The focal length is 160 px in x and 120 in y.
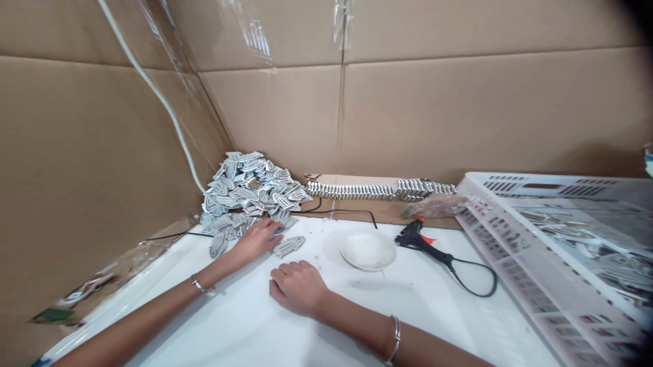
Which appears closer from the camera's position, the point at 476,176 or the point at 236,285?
the point at 236,285

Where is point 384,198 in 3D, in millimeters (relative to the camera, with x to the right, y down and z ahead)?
(211, 71, 523)

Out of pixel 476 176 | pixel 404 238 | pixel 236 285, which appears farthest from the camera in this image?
pixel 476 176

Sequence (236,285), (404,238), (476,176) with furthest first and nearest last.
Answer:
(476,176)
(404,238)
(236,285)

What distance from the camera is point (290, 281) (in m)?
0.28

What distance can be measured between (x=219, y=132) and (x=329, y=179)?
0.43 m

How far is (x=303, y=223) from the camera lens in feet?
1.49

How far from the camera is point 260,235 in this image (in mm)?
339

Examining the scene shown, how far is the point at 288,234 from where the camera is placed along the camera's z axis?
0.42m

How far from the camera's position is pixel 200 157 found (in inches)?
17.33

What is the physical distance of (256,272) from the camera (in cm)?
34.0

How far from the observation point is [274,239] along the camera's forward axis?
0.38m

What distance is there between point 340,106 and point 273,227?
41.7 centimetres

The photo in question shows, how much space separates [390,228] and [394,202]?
0.14 m

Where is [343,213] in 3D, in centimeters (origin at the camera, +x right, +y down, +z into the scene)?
(7.2, 12.3, 48.2)

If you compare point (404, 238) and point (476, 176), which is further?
point (476, 176)

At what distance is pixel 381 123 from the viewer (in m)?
0.40

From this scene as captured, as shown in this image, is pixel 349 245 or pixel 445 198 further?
pixel 445 198

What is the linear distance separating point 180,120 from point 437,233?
2.400ft

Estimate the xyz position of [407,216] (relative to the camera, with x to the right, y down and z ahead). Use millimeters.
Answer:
(240, 125, 438)

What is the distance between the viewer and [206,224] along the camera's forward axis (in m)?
0.44

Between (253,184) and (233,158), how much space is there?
12.0 centimetres

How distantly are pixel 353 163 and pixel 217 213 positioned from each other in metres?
0.46
